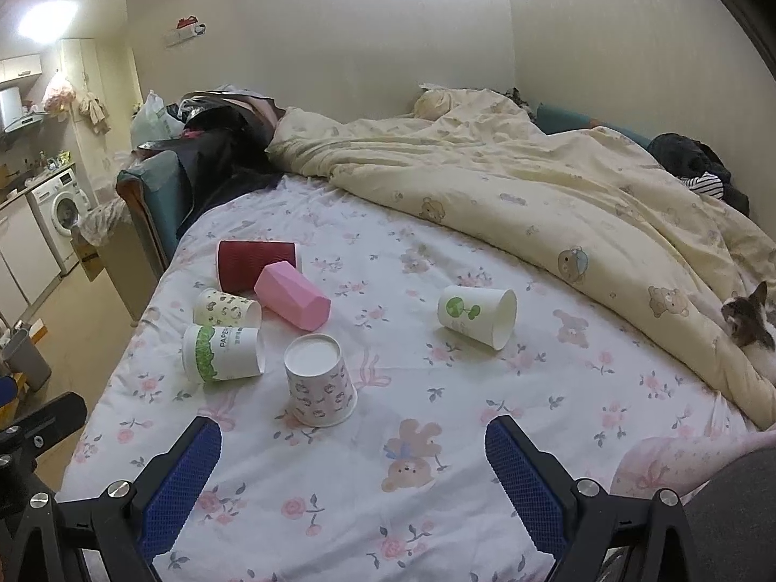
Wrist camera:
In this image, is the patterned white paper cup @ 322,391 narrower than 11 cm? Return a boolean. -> True
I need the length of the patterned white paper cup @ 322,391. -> 9.1 cm
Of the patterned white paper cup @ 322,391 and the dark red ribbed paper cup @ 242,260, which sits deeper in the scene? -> The dark red ribbed paper cup
